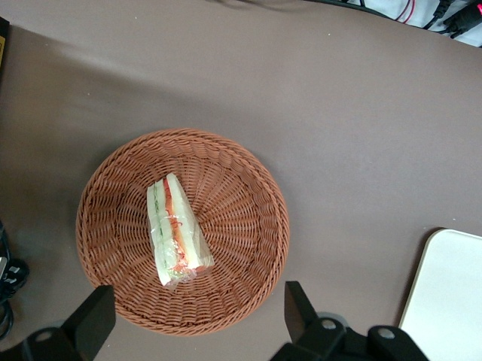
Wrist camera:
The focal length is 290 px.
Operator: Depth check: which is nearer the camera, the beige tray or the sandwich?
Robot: The sandwich.
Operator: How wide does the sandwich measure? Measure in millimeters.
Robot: Approximately 60mm.
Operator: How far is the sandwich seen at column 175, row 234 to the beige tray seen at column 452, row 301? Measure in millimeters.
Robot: Approximately 467mm.
